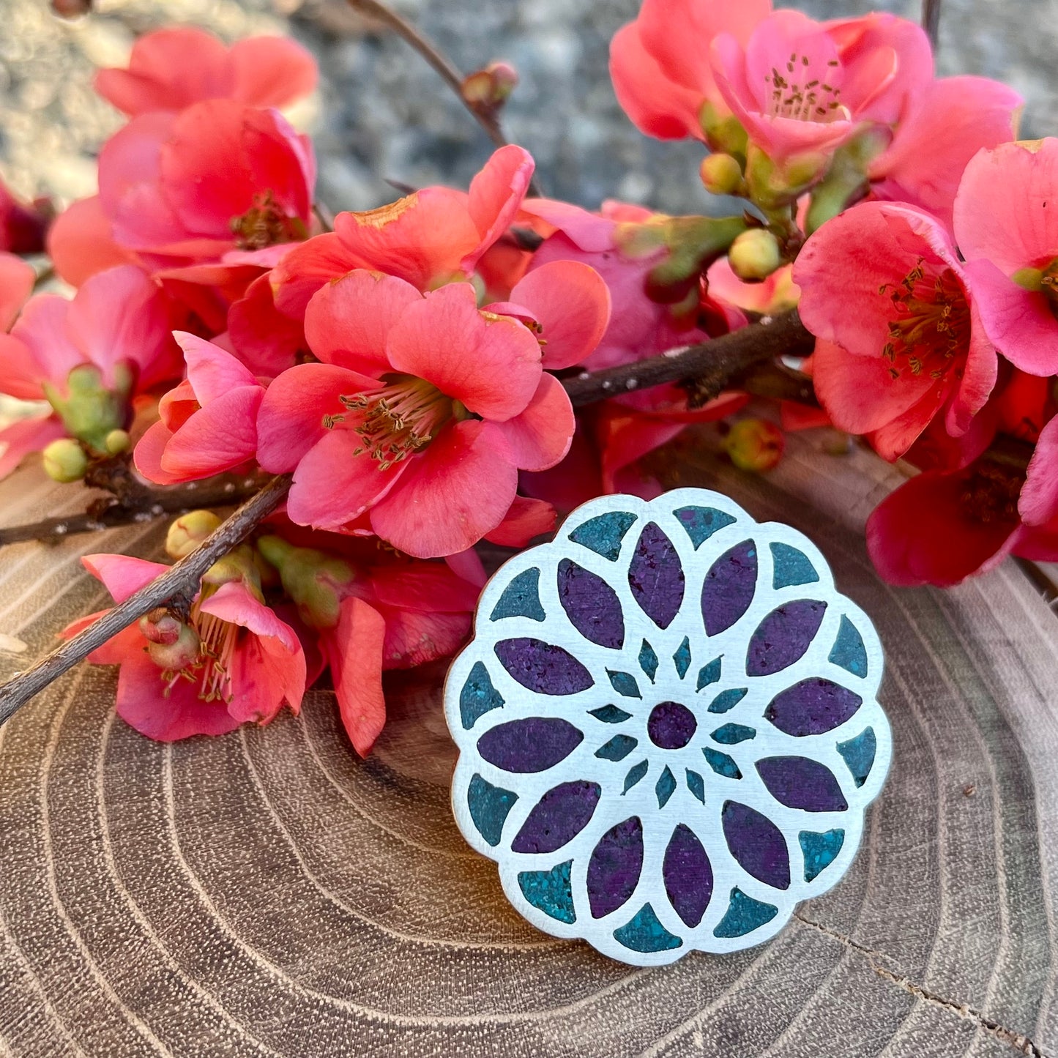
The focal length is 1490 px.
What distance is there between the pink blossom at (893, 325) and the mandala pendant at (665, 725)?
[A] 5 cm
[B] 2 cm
[A]
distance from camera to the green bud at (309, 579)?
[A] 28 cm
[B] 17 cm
[B]
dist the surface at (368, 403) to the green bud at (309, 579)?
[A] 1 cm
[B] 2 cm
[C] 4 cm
[B]
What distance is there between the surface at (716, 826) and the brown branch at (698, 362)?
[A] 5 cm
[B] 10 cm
[A]
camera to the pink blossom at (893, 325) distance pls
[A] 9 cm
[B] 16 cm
[B]
